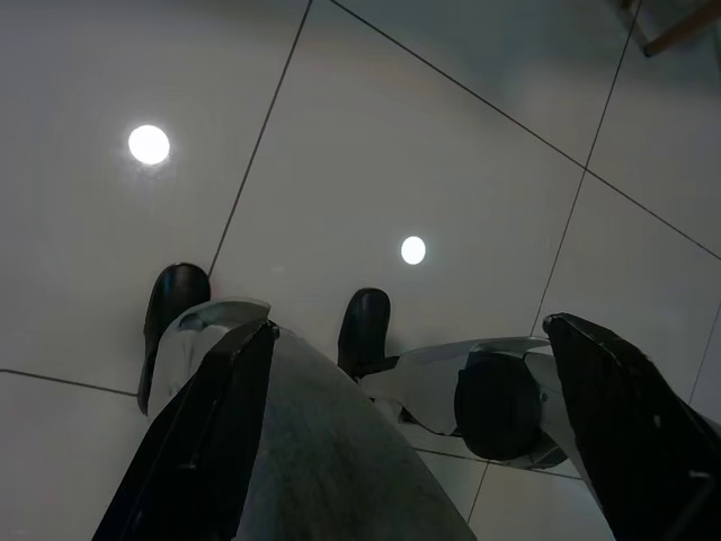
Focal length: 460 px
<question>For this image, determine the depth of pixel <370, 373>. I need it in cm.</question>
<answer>60.4 cm</answer>
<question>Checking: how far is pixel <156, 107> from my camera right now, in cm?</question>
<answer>56.3 cm</answer>
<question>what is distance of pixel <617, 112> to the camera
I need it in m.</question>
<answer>0.892 m</answer>
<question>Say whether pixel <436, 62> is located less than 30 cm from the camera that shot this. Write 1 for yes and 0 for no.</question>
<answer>0</answer>
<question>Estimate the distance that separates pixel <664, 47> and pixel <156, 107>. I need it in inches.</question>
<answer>36.7 in</answer>
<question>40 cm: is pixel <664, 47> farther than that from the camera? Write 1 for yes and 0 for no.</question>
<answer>1</answer>
